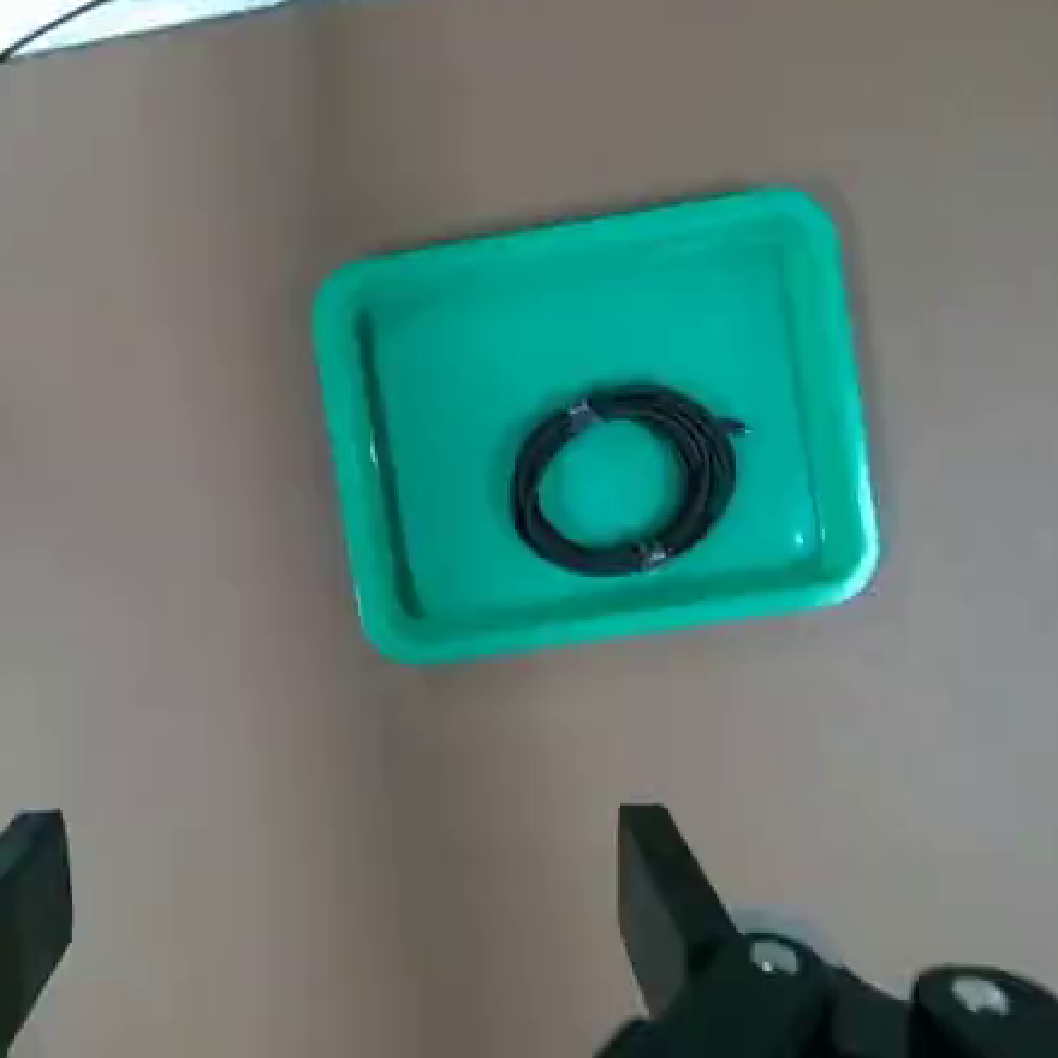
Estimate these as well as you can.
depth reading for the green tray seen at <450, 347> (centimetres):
62.6
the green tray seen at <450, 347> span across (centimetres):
33.4
